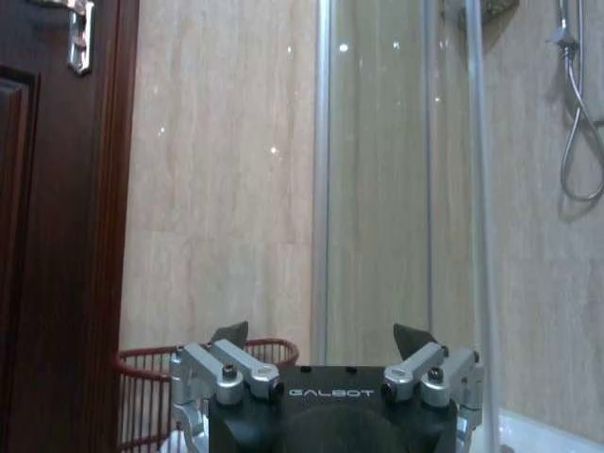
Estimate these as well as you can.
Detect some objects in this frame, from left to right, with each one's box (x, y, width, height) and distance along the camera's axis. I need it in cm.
dark wooden door: [0, 0, 138, 453], 70.9 cm
red wire basket: [114, 339, 185, 114], 66.4 cm
glass shower door: [327, 0, 102, 365], 74.2 cm

